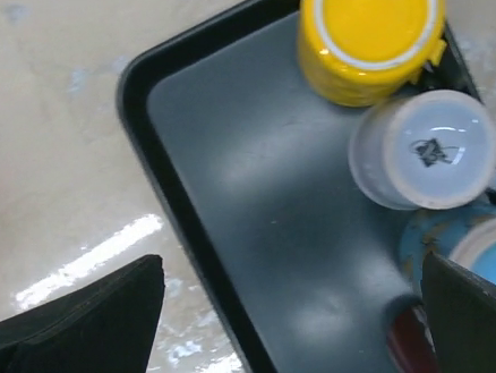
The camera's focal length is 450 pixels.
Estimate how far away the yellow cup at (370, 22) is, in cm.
25.8
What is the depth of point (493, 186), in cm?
29.3
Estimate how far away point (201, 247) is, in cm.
33.9
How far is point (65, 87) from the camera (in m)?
0.34
